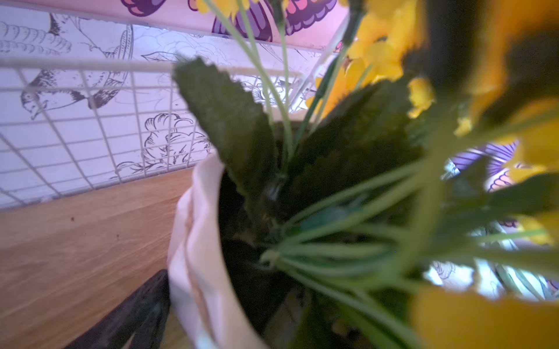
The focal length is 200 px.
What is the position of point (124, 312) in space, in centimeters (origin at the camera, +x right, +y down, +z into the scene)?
(-4.7, 4.4, 6.4)

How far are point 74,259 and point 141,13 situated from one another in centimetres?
21.5

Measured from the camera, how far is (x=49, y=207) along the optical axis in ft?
0.314

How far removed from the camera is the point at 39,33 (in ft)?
0.457

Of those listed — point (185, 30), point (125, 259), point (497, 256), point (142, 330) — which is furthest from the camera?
point (185, 30)

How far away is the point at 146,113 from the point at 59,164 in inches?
2.32

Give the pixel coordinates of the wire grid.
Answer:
[90,121]

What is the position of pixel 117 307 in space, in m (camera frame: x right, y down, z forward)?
(-0.050, 0.043, 0.065)

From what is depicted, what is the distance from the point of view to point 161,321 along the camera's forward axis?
0.082m

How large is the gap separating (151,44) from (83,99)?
3.19 inches

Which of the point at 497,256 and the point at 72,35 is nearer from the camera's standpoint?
the point at 497,256

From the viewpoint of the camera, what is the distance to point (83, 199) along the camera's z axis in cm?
10.3

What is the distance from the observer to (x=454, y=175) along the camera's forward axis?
0.168 feet

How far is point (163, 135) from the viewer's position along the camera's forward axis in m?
0.148

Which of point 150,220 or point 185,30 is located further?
point 185,30

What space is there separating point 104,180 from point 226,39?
0.198 meters

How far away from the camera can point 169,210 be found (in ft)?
0.385

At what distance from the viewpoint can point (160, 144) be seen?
0.472ft
